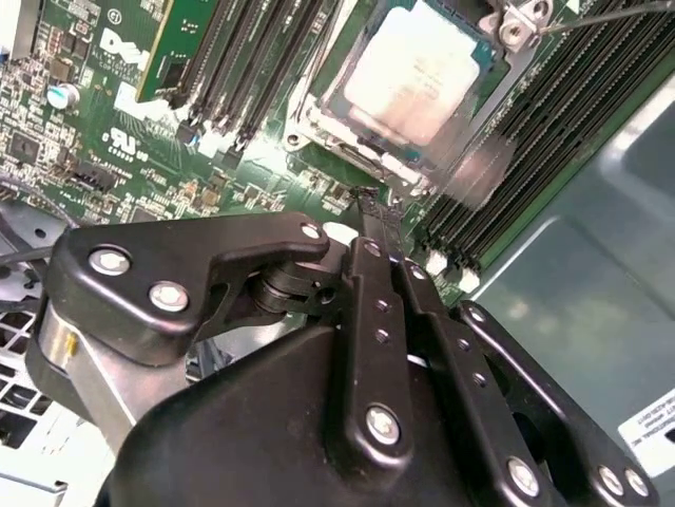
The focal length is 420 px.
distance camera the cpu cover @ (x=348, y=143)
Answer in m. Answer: ~0.180 metres
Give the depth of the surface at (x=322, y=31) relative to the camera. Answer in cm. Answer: ~16.0 centimetres
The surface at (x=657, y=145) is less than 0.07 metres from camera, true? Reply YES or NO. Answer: NO
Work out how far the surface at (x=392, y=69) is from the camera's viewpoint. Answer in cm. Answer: ~16.2 centimetres
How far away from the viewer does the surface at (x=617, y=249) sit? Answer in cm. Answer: ~15.7 centimetres
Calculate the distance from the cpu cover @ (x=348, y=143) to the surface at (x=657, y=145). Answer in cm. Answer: ~12.5 centimetres
